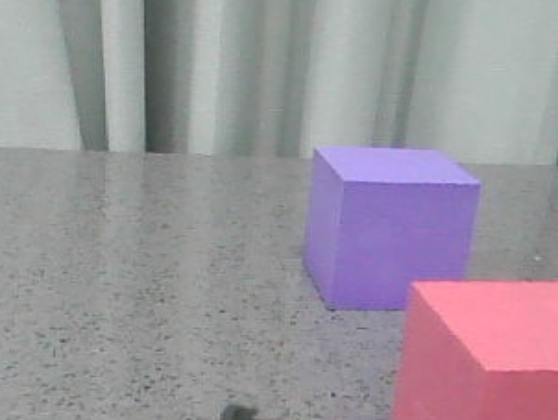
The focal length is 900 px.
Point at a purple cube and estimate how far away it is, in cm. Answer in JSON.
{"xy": [388, 224], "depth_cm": 39.0}
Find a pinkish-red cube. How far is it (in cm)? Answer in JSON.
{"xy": [545, 406], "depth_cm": 23.4}
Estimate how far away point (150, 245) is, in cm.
46.8
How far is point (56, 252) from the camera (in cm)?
45.2
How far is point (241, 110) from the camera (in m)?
0.667
